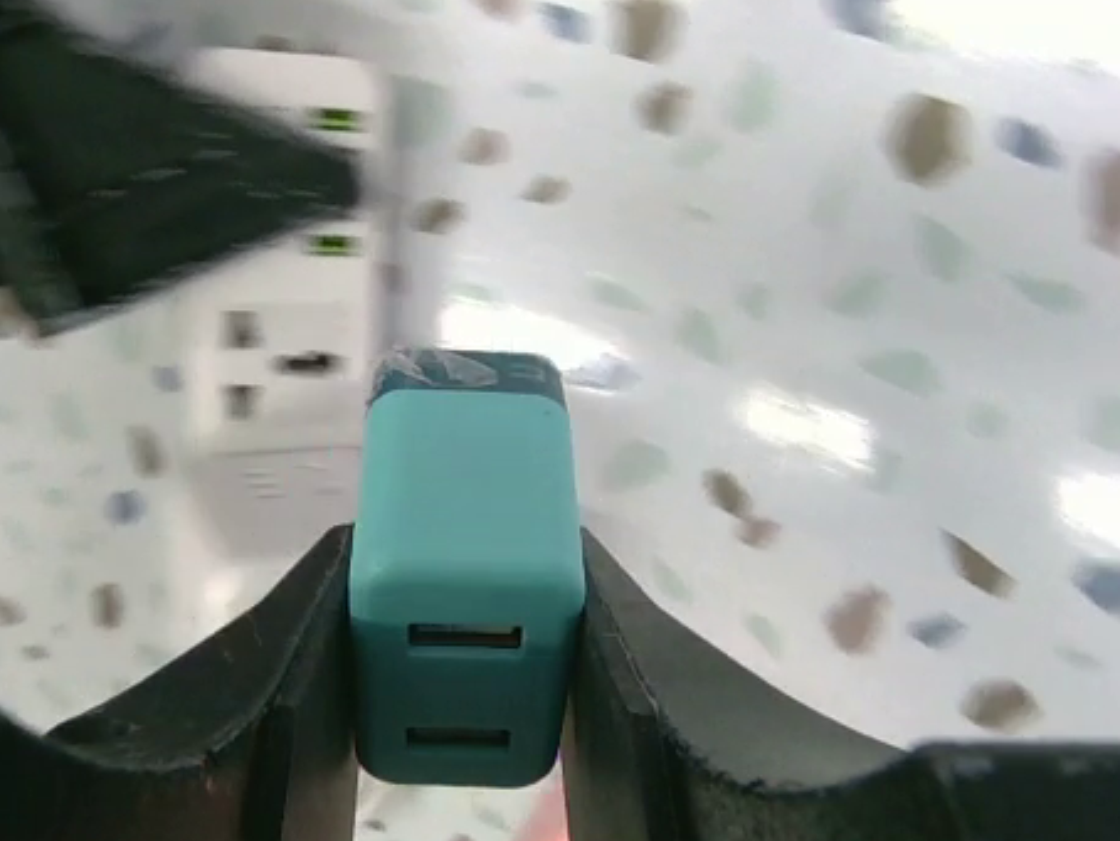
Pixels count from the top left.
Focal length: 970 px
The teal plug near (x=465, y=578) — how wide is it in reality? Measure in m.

Around 0.026 m across.

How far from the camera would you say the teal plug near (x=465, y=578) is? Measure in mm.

About 109 mm from the camera.

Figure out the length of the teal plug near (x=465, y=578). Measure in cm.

About 5.8 cm.

